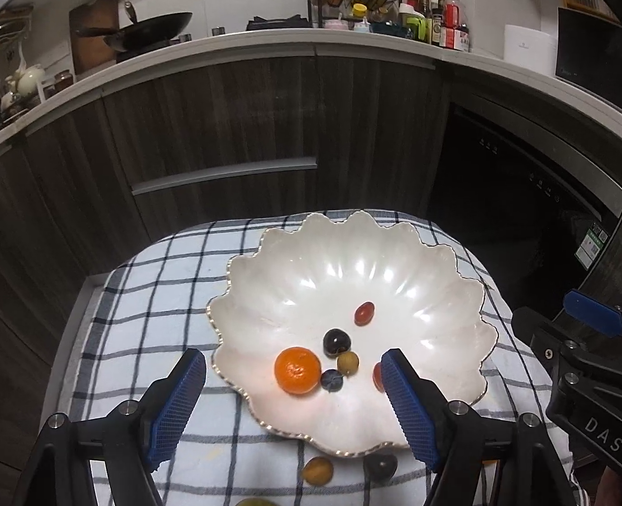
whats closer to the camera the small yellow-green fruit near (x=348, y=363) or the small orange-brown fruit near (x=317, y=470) small orange-brown fruit
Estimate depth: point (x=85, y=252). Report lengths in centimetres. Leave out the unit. 81.0
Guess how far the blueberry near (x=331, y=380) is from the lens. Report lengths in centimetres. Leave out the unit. 23.8
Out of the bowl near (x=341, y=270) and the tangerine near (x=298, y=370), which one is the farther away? bowl
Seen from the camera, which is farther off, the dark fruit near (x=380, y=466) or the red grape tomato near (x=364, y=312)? red grape tomato
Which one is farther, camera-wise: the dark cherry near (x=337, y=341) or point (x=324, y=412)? dark cherry near (x=337, y=341)
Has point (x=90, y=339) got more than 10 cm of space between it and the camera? yes
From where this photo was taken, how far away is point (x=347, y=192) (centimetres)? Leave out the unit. 88.8
